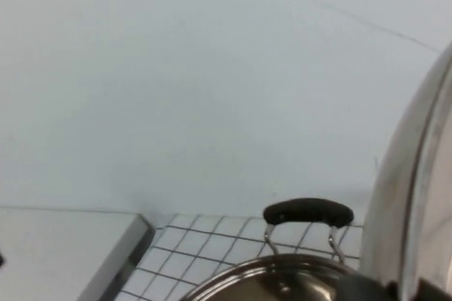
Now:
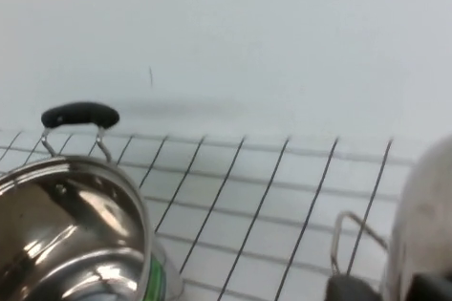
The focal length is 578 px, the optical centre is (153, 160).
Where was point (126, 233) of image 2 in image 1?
out of view
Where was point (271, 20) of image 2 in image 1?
out of view
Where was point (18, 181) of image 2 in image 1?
[244, 275]
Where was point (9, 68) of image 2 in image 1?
[218, 156]
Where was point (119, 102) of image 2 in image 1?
[335, 190]
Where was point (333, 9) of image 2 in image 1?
out of view
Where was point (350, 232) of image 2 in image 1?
out of view
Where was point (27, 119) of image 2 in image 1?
[231, 205]
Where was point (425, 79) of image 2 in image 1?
out of view
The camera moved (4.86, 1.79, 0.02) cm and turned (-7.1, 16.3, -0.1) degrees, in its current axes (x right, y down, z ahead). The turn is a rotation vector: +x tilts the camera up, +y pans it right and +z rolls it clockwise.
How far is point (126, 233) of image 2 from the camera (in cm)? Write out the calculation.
In image 1: out of view, so can't triangulate
Estimated depth ≈ 53.5 cm
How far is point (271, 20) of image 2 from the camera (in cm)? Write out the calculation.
In image 1: out of view, so can't triangulate
Estimated depth ≈ 46.2 cm
